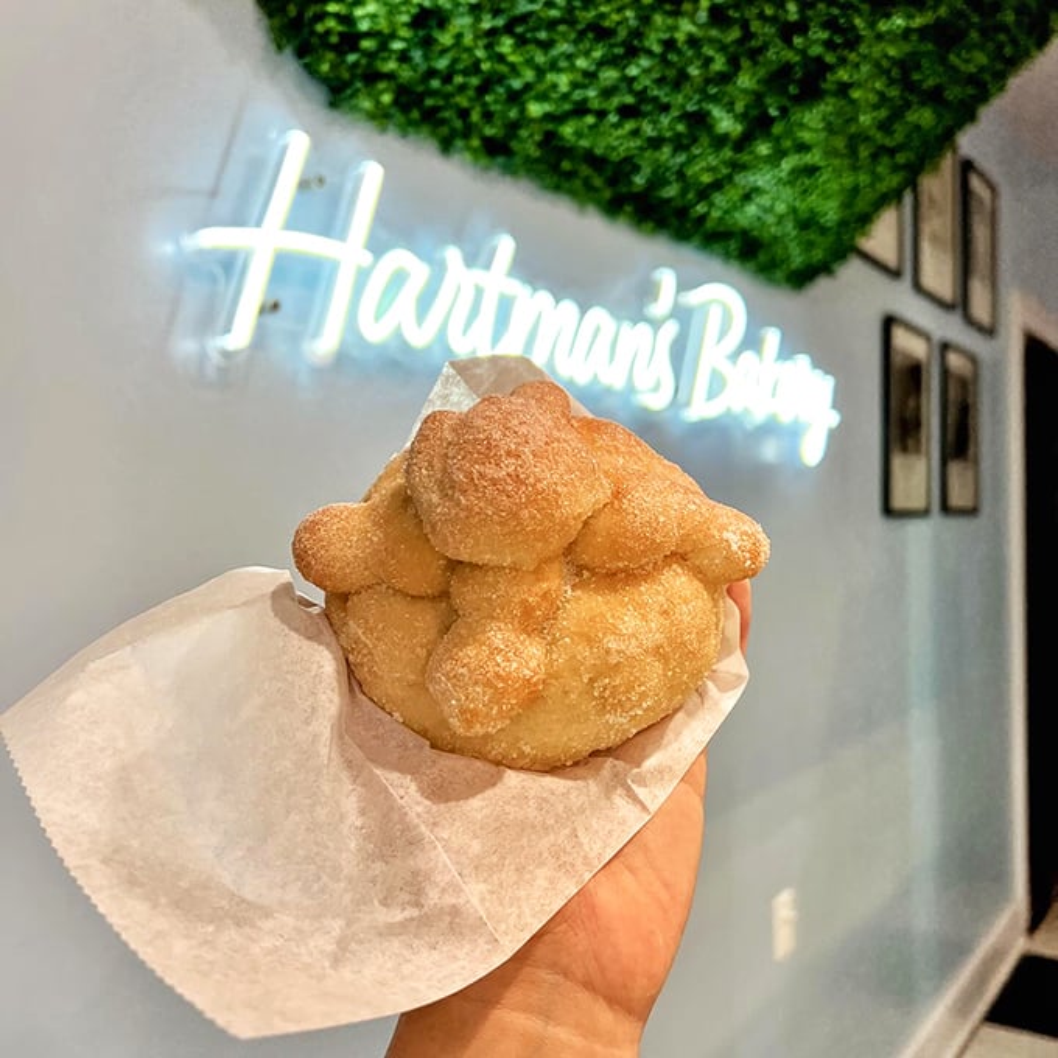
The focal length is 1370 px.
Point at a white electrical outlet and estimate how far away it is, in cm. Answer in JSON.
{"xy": [783, 924], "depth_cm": 221.0}
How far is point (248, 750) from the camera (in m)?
0.971
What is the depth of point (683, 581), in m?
1.012
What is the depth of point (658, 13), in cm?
146.6
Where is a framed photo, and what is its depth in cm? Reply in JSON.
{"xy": [906, 419], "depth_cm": 269.6}
